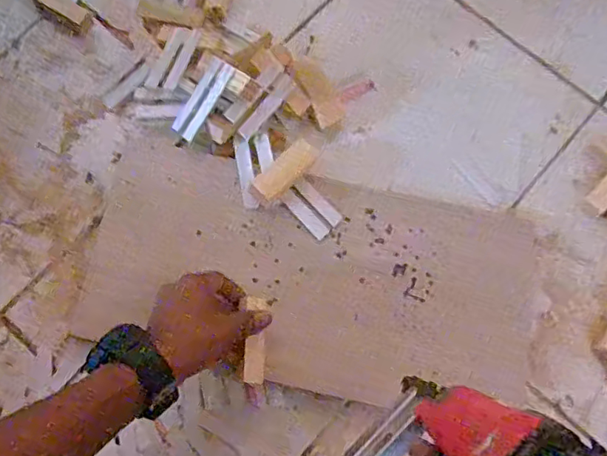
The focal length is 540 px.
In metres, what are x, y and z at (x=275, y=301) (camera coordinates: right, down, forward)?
(-0.029, 0.070, 0.514)

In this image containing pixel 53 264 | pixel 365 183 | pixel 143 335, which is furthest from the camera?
pixel 365 183

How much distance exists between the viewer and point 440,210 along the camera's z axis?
0.577 m

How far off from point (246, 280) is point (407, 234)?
16.4cm

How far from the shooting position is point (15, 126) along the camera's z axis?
53.1 cm

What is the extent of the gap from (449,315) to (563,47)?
34.3 centimetres

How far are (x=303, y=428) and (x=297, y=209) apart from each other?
207 millimetres

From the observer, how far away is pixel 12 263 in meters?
0.495

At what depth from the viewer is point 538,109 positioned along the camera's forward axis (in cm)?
64.6

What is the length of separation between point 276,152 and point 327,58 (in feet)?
0.419

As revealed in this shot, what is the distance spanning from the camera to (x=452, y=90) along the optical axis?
63.4cm

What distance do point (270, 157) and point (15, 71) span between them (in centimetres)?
29.2

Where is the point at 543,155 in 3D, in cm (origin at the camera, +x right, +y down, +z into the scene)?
(24.3, -7.4, 62.6)

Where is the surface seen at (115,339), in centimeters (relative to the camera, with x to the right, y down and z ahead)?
(-13.8, 8.2, 37.7)

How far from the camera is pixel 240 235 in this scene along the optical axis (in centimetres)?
52.5

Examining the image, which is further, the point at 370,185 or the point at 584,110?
the point at 584,110

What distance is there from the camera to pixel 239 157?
0.538 meters

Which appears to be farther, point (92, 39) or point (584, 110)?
point (584, 110)

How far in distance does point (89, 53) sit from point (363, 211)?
0.335 meters

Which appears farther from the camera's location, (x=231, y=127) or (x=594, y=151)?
(x=594, y=151)

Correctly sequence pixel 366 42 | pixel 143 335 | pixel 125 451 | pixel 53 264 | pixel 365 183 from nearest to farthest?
1. pixel 143 335
2. pixel 125 451
3. pixel 53 264
4. pixel 365 183
5. pixel 366 42

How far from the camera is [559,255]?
0.594m

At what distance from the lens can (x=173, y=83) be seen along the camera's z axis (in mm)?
549
